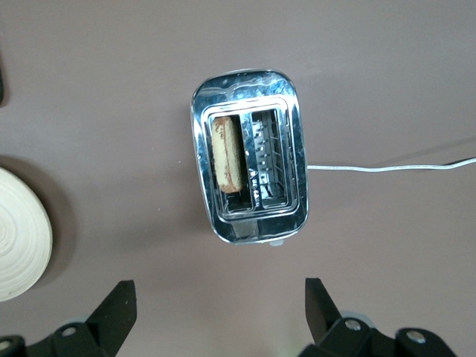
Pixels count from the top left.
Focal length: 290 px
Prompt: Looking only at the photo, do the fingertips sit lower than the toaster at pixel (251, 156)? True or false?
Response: true

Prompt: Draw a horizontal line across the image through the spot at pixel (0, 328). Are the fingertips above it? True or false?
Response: true

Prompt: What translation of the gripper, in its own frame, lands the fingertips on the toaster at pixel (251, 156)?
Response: 2.9 centimetres to the right, 6.4 centimetres up and 25.2 centimetres forward

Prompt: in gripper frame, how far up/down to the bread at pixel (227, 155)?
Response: 6.5 centimetres up

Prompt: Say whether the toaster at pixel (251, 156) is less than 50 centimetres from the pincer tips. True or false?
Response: true

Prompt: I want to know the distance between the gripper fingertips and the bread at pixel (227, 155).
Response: 26.2 centimetres

